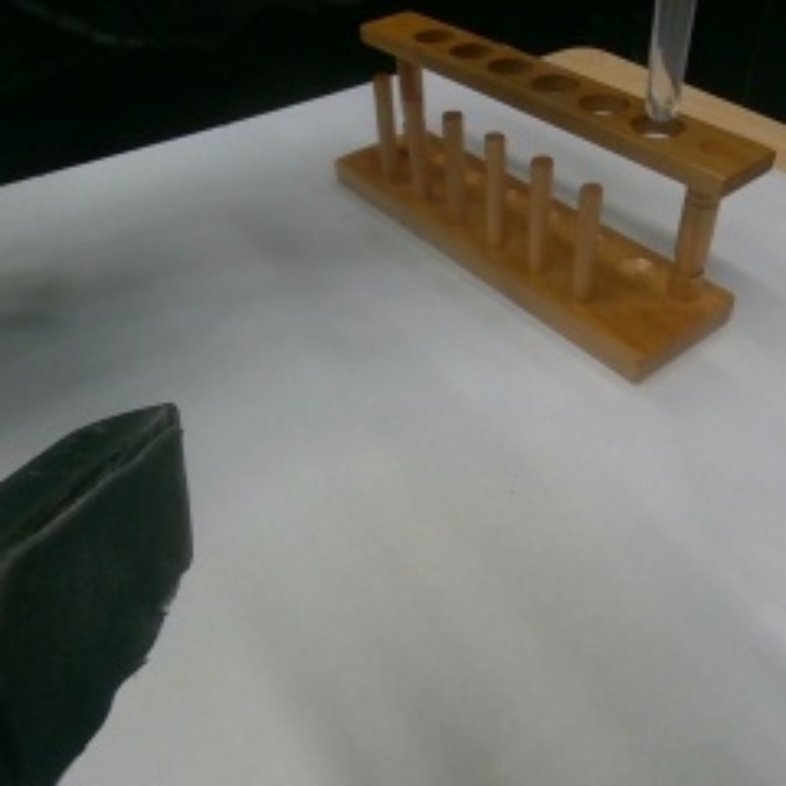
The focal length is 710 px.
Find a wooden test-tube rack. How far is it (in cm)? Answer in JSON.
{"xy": [633, 302], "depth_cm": 32.4}
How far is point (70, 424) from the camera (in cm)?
30.0
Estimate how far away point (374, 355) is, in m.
0.33
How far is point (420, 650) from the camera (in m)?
0.23
